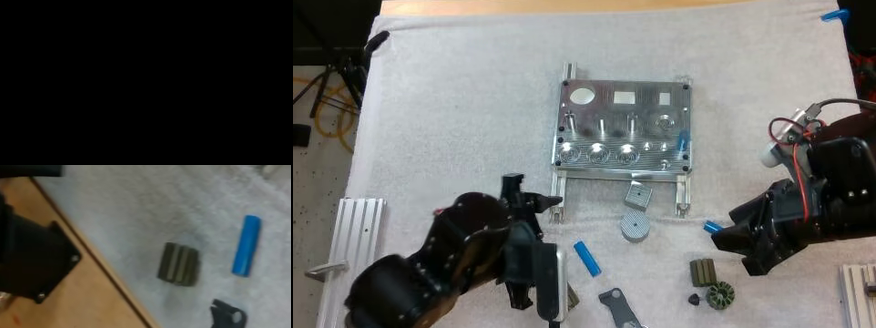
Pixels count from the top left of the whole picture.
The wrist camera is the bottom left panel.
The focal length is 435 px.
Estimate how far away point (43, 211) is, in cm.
62.9
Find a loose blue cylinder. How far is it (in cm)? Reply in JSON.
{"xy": [247, 244], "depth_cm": 46.3}
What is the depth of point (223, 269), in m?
0.484
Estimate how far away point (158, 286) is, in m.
0.517
